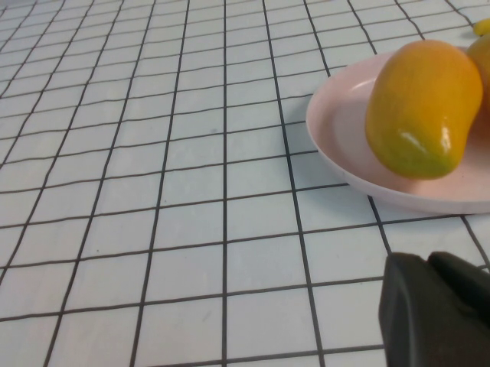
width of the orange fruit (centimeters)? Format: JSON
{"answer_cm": 6.1}

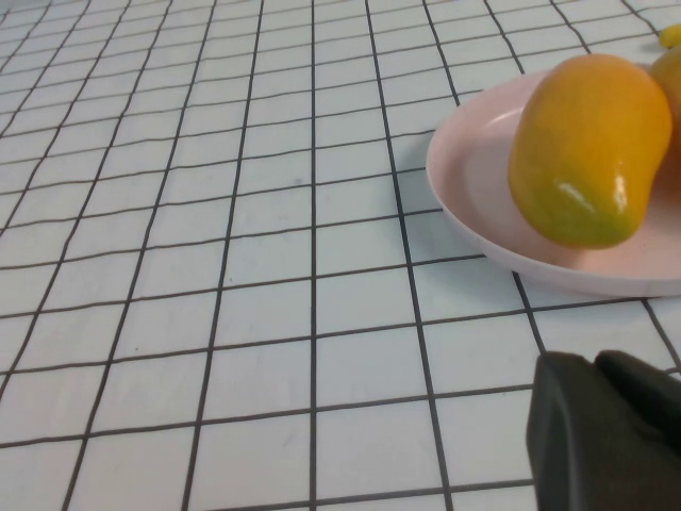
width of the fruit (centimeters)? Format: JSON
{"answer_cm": 6.2}

